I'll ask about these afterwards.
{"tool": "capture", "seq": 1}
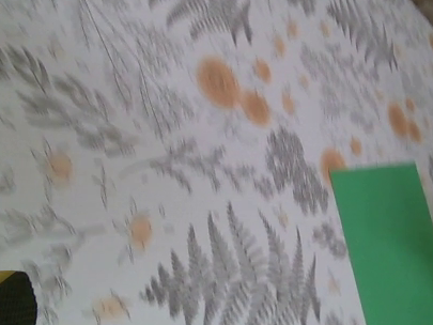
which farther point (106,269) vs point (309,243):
point (309,243)
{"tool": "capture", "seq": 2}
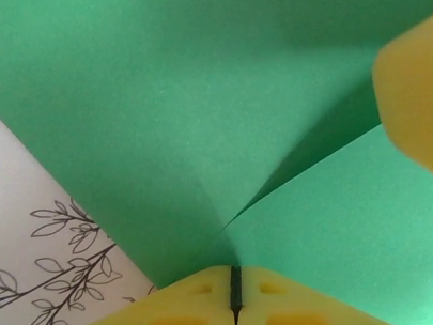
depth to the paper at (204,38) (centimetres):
8.0
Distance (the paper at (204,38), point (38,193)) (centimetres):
4.4
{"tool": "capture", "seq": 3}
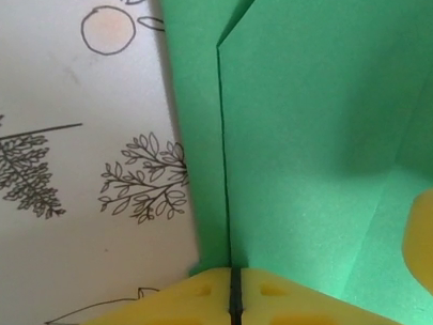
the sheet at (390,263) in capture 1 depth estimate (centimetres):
41.1
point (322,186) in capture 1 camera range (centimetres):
36.9
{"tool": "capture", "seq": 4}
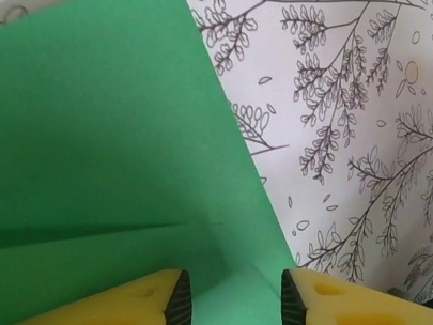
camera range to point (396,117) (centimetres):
15.1
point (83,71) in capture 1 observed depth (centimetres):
24.4
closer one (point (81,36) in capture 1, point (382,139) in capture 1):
point (81,36) in capture 1
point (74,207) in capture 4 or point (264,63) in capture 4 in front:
point (74,207) in capture 4
